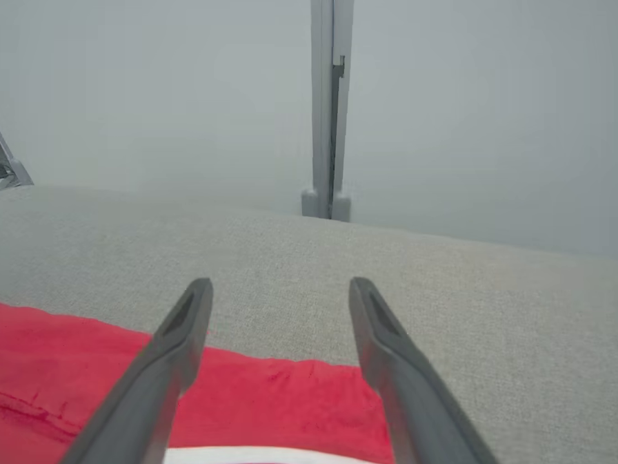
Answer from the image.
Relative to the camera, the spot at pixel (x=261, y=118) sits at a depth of 28.1 inches.
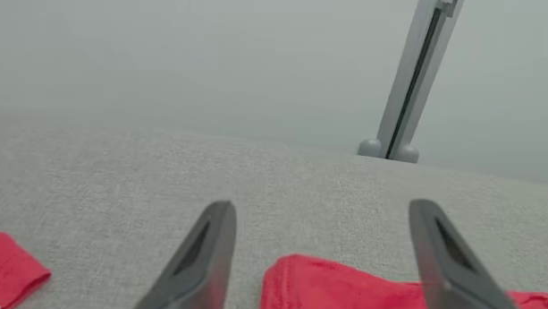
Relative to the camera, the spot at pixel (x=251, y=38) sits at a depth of 27.5 inches.
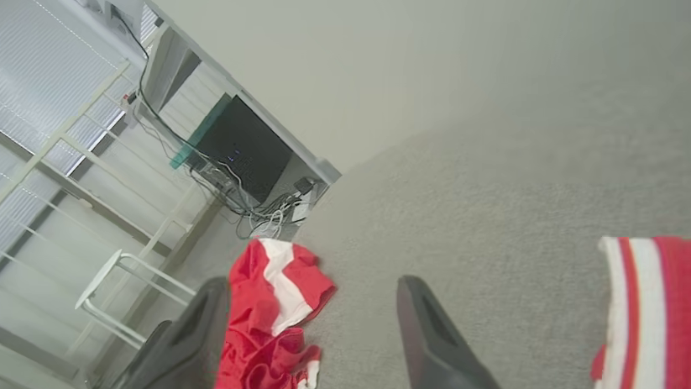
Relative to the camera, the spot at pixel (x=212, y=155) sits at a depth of 75.6 inches.
